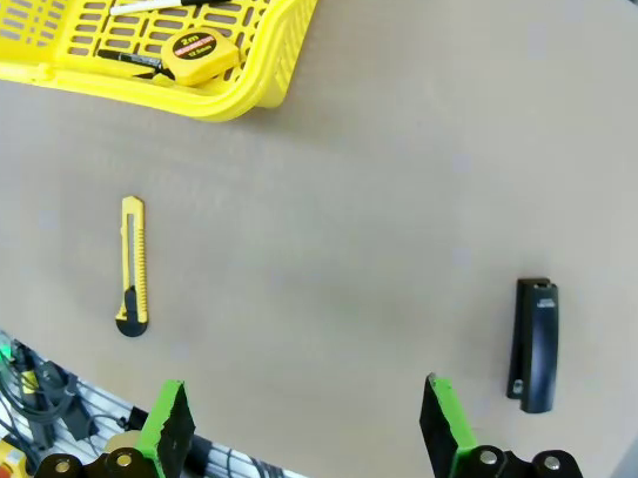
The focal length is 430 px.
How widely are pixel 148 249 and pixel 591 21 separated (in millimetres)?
501

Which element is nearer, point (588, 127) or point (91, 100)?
point (588, 127)

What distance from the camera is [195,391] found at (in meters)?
0.41

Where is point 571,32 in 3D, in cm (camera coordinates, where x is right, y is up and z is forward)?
(24.3, 20.0, 32.6)

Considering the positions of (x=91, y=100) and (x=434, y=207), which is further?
(x=91, y=100)

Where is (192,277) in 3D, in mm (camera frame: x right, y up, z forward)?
(-123, -37, 400)

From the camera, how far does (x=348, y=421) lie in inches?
15.65

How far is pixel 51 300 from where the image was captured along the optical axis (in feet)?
1.40

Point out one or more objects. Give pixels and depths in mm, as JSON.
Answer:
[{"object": "yellow utility knife", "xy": [131, 267], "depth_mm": 402}, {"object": "round yellow-and-black tape measure", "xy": [199, 58], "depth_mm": 331}, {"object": "yellow shopping basket", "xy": [243, 78], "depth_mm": 179}, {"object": "slim black pen", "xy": [131, 58], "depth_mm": 375}, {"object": "black stapler", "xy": [536, 344], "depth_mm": 322}, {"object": "tan table", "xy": [397, 179], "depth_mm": 365}]

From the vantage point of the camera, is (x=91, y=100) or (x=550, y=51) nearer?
(x=550, y=51)

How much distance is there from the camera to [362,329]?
385mm

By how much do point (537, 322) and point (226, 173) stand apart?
306 mm

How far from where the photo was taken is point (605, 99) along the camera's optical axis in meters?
0.33

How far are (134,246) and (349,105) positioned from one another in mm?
245

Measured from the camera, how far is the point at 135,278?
39.7 centimetres

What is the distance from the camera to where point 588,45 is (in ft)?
1.07

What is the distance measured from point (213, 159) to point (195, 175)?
0.077 ft

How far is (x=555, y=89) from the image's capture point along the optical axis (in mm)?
336
